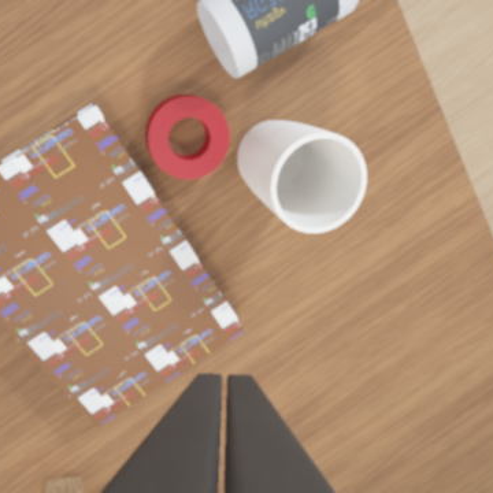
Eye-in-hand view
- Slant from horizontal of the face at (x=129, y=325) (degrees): 0
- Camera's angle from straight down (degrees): 26
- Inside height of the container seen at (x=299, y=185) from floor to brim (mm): 95
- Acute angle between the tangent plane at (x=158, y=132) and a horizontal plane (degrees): 1
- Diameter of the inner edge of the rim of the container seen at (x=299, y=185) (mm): 61
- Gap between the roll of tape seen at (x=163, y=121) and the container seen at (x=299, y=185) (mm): 12
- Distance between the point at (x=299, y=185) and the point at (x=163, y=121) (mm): 122
